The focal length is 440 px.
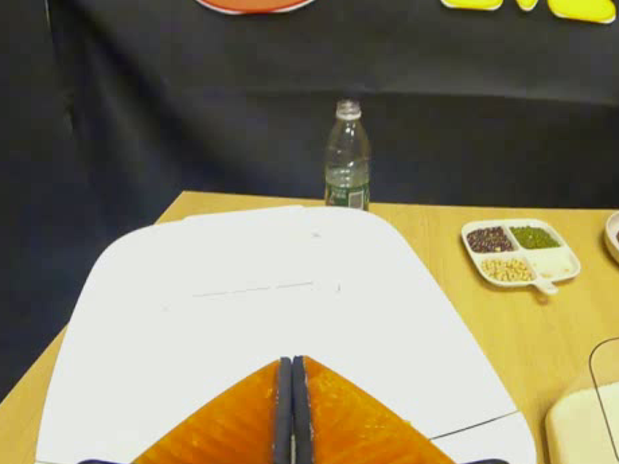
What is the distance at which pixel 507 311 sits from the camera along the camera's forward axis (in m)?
0.446

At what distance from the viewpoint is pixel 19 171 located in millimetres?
631

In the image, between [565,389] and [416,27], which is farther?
[416,27]

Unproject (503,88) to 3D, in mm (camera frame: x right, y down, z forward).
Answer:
(330, -266, 632)

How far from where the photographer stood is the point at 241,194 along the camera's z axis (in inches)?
31.74

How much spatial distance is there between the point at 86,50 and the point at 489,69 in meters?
0.721

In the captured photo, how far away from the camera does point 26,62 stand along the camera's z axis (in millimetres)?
573

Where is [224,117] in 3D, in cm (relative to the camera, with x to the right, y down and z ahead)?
(-15.1, -22.5, 71.6)

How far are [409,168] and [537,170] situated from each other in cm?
24.8

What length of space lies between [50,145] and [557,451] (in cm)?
87.7

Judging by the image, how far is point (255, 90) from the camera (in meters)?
0.681

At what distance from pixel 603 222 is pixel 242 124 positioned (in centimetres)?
65.3

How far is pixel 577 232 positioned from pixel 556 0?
17.07 inches

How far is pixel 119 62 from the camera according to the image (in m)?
0.668

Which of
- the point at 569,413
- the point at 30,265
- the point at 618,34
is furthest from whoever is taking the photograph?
the point at 30,265

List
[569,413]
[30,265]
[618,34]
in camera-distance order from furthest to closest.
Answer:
[30,265] → [618,34] → [569,413]

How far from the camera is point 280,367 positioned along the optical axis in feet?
0.491

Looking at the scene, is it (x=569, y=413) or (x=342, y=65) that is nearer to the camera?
(x=569, y=413)

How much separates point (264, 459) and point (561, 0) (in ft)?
2.557

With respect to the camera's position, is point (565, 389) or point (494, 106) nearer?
point (565, 389)

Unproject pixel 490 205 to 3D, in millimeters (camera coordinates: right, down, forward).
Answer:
(344, -51, 766)

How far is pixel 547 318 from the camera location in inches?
16.83

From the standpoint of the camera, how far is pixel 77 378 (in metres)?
0.189
